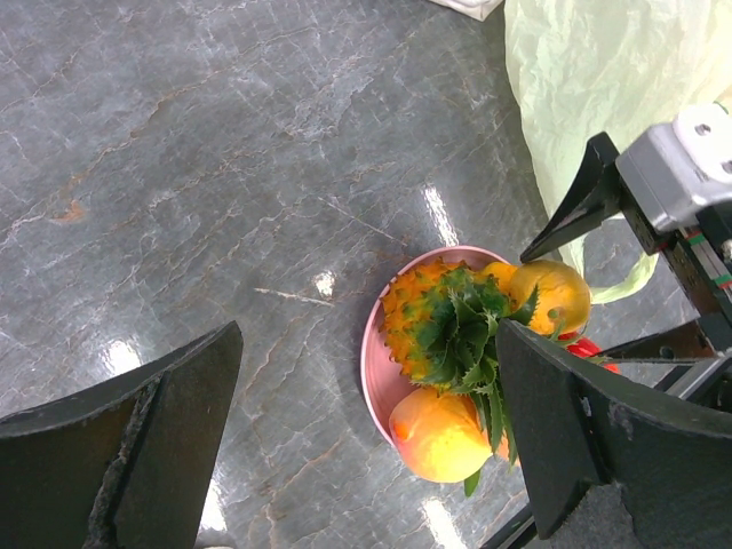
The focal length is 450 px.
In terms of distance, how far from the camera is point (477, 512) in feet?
1.456

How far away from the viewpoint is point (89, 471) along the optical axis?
0.229 ft

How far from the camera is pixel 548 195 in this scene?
1.448ft

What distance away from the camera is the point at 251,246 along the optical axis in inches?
13.99

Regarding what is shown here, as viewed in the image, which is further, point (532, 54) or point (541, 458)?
point (532, 54)

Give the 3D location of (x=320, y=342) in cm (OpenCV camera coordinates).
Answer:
(-4.3, 5.6, 37.8)

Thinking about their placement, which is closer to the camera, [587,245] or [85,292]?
[85,292]

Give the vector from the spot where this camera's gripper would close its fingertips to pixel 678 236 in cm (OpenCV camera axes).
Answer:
(16.4, -4.0, 8.6)

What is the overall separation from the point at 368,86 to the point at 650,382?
0.489m

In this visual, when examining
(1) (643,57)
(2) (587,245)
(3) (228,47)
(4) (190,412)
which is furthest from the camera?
(2) (587,245)

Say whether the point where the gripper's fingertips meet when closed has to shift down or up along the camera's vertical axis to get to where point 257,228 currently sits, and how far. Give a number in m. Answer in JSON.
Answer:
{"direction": "up", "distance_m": 0.057}

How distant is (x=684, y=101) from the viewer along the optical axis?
42.9cm

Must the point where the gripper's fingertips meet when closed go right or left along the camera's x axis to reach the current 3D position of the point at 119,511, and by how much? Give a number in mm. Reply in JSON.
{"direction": "left", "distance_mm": 43}

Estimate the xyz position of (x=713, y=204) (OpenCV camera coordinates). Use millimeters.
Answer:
(136, -29, 176)

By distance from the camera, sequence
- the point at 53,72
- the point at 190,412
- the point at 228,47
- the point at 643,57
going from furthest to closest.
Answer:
1. the point at 643,57
2. the point at 228,47
3. the point at 53,72
4. the point at 190,412

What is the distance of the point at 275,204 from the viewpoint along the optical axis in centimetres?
36.4

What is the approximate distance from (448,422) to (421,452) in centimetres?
3.1

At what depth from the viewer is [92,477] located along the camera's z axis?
7.0 cm

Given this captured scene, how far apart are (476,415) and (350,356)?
0.116 m

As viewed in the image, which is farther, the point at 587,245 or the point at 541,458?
the point at 587,245

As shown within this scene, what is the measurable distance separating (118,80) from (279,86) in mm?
117

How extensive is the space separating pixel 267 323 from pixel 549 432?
0.284m

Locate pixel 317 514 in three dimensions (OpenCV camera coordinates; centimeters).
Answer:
(-4.6, 20.1, 37.6)

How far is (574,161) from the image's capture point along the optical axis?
17.22 inches

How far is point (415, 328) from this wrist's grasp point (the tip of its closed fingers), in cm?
16.4

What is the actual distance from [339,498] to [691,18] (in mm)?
507

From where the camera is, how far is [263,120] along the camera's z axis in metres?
0.360
